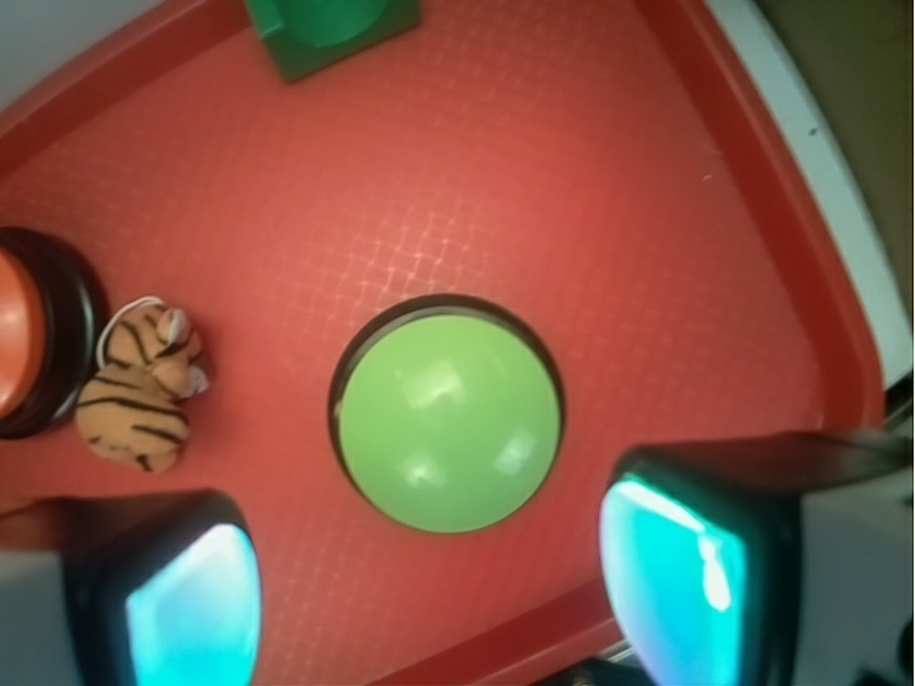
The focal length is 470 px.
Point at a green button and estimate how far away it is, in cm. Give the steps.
Pixel: (448, 422)
Opposite edges: (446, 295), (446, 533)
Span in pixels = 533 - 295 = 238 px
Actual span ≈ 7.9 cm
Distance = focal length · actual span / span in pixels = 470 · 7.9 / 238 = 15.6 cm
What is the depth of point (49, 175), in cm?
17.7
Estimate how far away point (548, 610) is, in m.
0.18
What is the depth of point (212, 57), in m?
0.18
